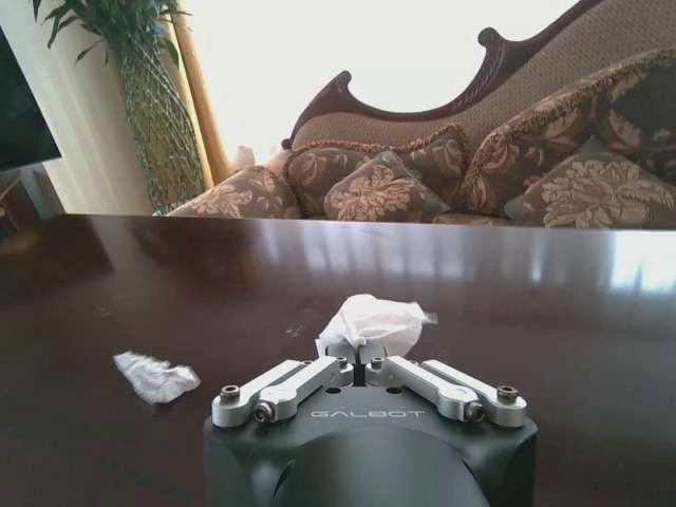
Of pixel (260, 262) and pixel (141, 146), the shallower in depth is pixel (260, 262).
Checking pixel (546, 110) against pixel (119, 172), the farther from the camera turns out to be pixel (119, 172).
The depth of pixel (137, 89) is 6 ft.
